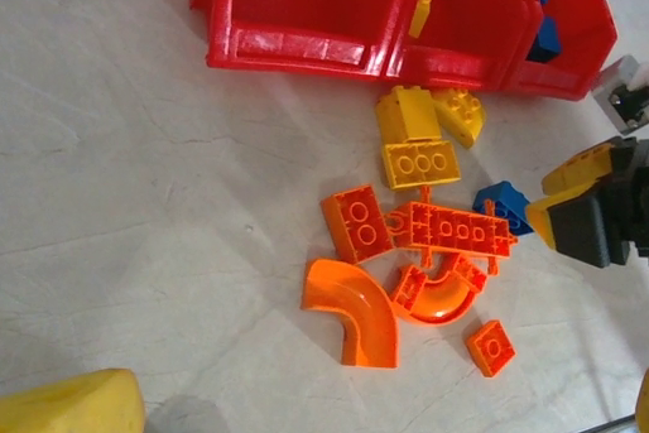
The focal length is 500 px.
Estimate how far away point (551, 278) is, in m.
0.447
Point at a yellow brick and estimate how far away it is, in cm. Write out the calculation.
Location: (414, 164)
Edges: (418, 142), (424, 185)
Size in the image = √((424 − 418)² + (185 − 142)²) = 43 px
True size ≈ 3.4 cm
Depth = focal length × true size ÷ size in the image = 500 × 3.4 ÷ 43 = 39.5 cm
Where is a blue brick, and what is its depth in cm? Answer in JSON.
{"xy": [510, 202], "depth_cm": 39.9}
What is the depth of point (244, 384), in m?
0.286
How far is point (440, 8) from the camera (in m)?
0.446
